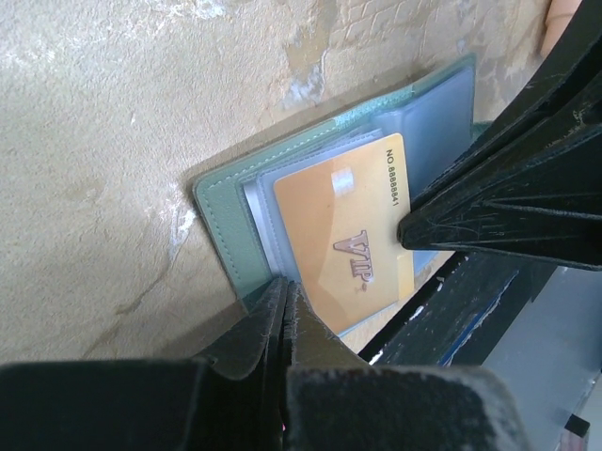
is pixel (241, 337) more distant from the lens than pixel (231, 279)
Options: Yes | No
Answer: No
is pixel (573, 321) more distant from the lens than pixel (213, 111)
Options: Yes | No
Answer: Yes
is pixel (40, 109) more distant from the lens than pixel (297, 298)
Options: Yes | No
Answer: No
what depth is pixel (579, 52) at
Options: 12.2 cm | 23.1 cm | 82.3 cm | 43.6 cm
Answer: 12.2 cm
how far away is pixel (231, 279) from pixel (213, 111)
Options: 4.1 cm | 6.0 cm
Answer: 6.0 cm
